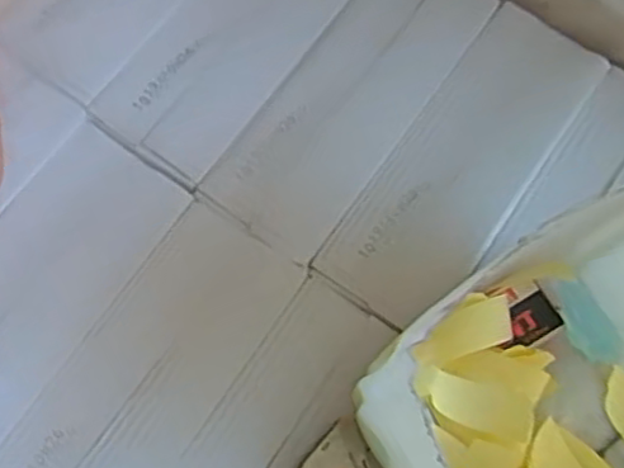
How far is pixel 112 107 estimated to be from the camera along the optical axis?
2.159 ft

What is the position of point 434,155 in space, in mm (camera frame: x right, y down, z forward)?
(98, -63, 694)

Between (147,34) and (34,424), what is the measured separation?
1.117 ft

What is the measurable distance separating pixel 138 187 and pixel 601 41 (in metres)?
0.421

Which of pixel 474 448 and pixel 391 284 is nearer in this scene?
pixel 474 448

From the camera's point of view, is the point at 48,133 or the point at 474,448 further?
the point at 48,133

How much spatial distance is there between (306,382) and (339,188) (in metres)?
0.163

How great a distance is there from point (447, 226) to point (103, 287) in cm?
27.8

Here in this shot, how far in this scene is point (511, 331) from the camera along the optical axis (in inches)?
23.76

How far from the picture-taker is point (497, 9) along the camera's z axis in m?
0.758

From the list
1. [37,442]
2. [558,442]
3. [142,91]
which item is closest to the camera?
[37,442]

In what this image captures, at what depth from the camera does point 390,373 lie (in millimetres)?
467

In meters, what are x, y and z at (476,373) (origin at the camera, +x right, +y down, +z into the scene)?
(0.110, 0.096, 0.566)

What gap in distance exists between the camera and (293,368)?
610mm

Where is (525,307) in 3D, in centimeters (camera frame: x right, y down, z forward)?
(15.9, 5.7, 63.7)

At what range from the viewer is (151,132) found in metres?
0.655

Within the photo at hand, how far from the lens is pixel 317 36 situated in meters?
0.725

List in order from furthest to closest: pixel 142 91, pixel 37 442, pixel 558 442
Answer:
pixel 142 91 > pixel 558 442 > pixel 37 442

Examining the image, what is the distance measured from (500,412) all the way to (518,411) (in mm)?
11

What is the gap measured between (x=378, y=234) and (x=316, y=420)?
0.525 feet

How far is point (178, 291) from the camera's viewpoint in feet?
2.013

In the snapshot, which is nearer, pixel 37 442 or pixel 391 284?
pixel 37 442

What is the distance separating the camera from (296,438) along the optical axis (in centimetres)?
58.3
